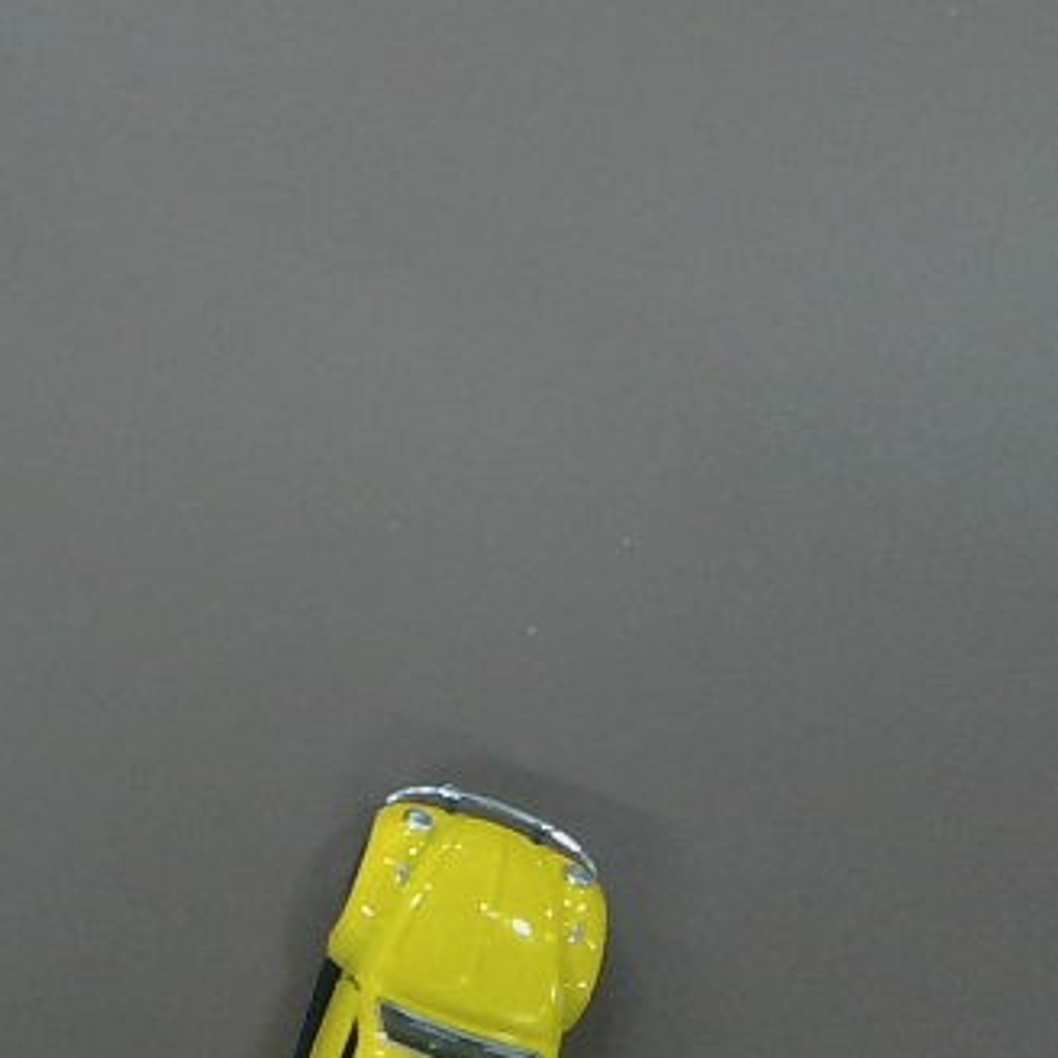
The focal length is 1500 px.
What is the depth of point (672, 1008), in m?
0.296
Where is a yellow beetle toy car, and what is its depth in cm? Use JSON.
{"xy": [456, 978], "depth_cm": 26.4}
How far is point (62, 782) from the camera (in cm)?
29.5
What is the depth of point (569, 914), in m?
0.277
